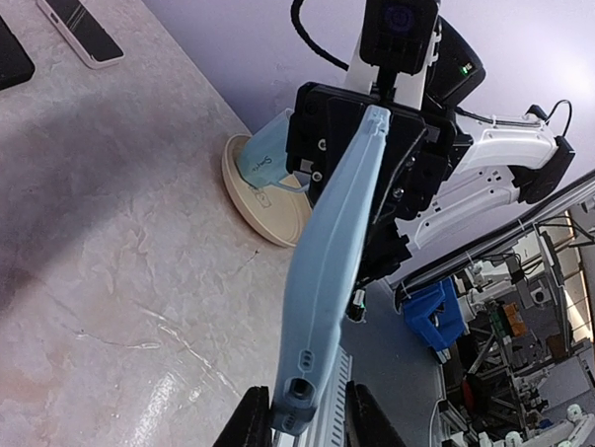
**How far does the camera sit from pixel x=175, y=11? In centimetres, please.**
approximately 61.0 cm

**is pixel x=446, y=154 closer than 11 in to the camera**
yes

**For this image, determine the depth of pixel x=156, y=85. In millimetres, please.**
approximately 452 mm

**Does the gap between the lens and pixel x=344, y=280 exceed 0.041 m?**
yes

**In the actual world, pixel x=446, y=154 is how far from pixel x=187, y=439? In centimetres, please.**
approximately 28.8 cm

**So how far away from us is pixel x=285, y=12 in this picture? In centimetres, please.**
approximately 58.6 cm

